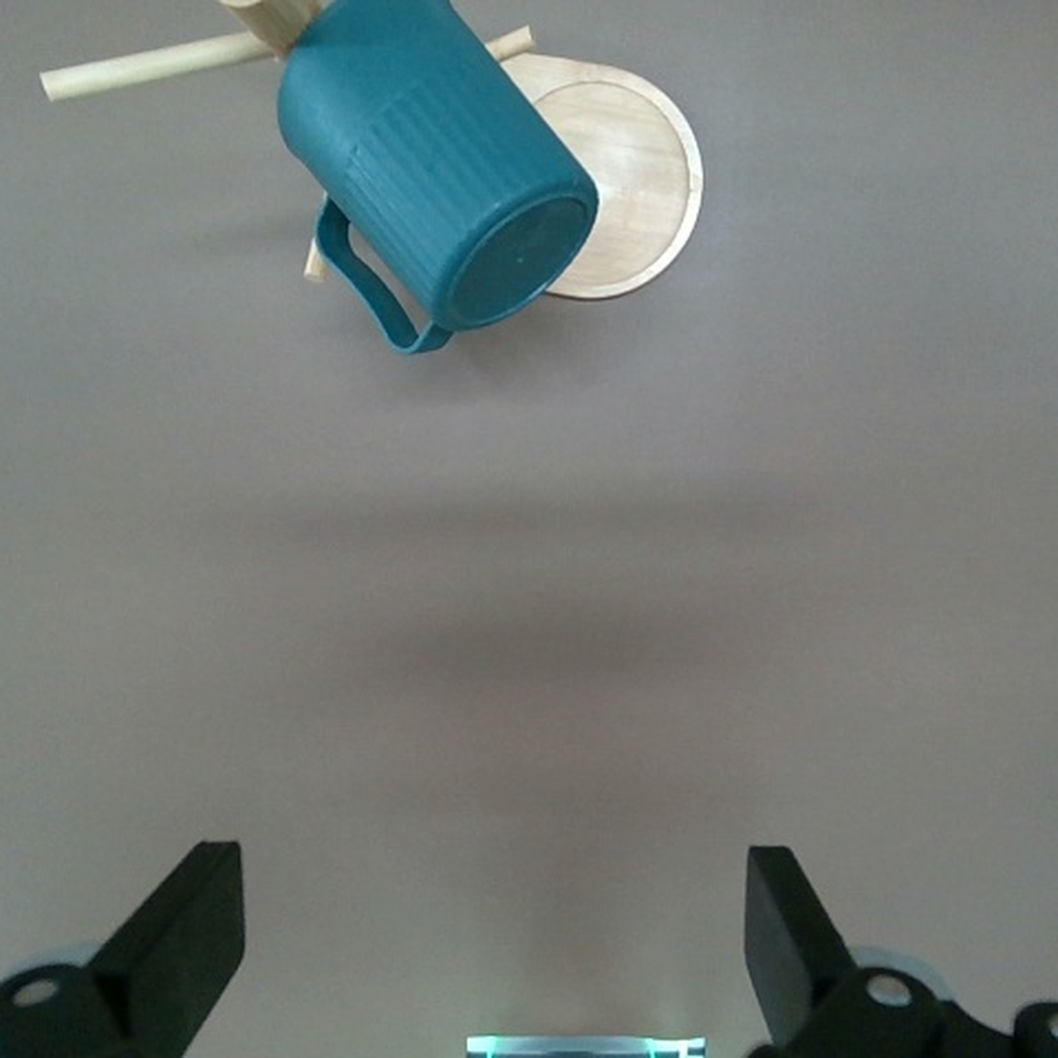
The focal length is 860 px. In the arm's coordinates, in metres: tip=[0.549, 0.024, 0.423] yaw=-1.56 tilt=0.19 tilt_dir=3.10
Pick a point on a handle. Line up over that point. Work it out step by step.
Handle: at (386, 318)
Spot straight below the gripper: (543, 461)
Gap right in the image ≈ -0.061 m
Gap up in the image ≈ 0.098 m
Image right, in the arm's axes = (cos(yaw), sin(yaw)) = (cos(-1.56), sin(-1.56)) = (0.011, -1.000)
Image up, in the arm's axes = (-sin(yaw), cos(yaw)) = (1.000, 0.011)
Move = gap right · image right + gap up · image up = -0.061 · (0.011, -1.000) + 0.098 · (1.000, 0.011) = (0.097, 0.062) m
Target = tip + move = (0.549, 0.024) + (0.097, 0.062) = (0.646, 0.086) m
Length of the move = √(0.097² + 0.062²) = 0.115 m
Already lined up (within 0.02 m)? 0.115 ≥ 0.02, so no
